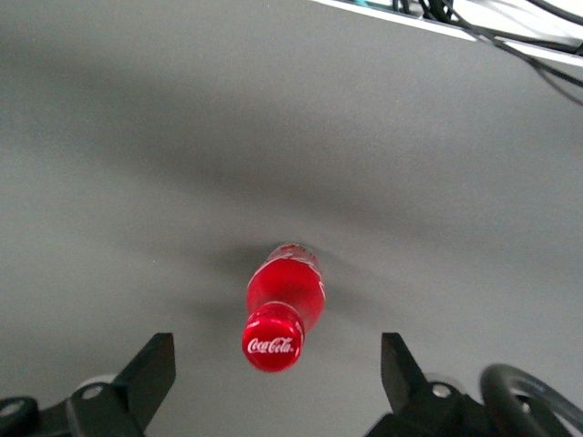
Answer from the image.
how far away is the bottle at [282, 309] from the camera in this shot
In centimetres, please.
15.5 cm
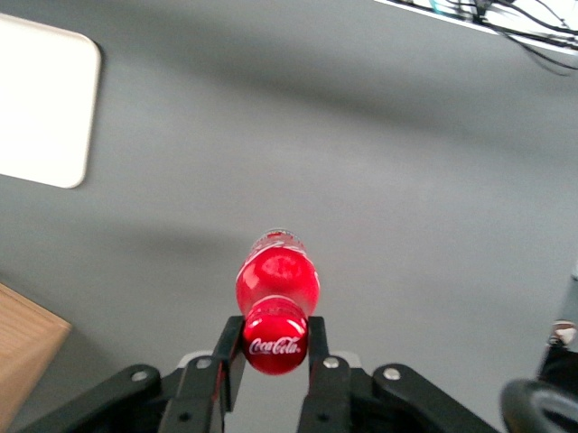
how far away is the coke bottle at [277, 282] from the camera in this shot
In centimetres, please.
18.0 cm
